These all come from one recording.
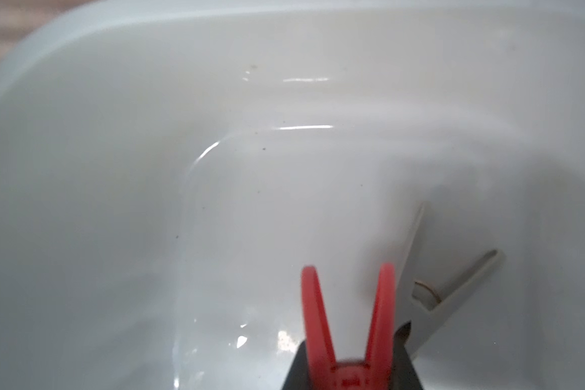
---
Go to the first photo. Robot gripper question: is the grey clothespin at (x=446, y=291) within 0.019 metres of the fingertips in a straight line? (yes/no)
No.
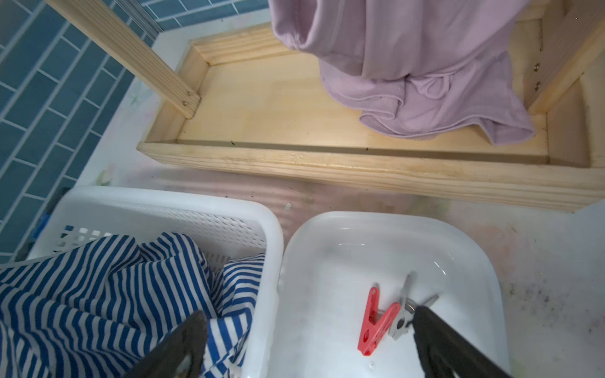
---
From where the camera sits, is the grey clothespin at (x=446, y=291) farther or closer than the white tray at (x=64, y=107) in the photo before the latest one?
Farther.
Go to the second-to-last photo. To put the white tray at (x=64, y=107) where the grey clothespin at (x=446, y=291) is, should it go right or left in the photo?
Right.
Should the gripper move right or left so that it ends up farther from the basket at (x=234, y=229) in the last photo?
Right.
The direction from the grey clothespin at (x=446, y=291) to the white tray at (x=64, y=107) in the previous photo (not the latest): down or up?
Up.
